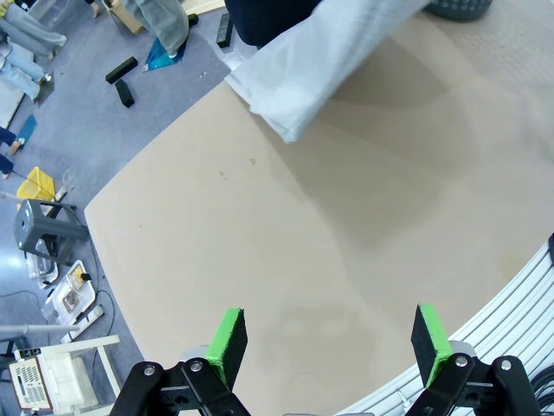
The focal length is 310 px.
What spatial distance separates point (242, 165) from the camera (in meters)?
0.520

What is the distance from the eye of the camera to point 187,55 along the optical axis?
5.981 feet

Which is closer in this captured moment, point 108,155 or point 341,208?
point 341,208

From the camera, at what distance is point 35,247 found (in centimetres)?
157.6

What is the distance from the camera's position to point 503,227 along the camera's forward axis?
1.243 feet

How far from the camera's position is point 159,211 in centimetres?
55.2

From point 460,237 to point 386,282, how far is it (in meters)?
0.130

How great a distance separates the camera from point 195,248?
1.693 ft

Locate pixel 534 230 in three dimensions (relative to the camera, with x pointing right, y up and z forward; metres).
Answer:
(0.394, -0.029, 0.360)

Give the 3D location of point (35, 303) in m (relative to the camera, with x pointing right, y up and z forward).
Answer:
(-1.829, -0.698, 1.812)

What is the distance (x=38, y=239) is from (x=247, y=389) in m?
1.689

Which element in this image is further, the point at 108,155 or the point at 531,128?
the point at 108,155

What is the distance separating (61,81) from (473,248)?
327.5cm

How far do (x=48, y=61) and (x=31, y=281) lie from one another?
2.373 metres

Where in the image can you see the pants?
(329, 61)

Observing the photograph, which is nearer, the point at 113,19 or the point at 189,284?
the point at 189,284

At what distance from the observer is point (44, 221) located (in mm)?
1461

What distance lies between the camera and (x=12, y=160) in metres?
2.335
